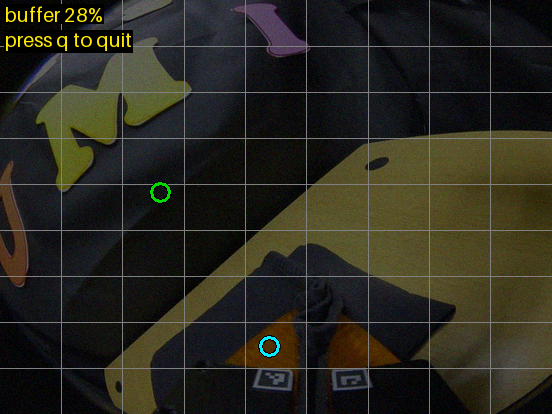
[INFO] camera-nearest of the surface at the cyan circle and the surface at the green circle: the surface at the cyan circle
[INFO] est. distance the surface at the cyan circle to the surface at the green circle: 378 mm
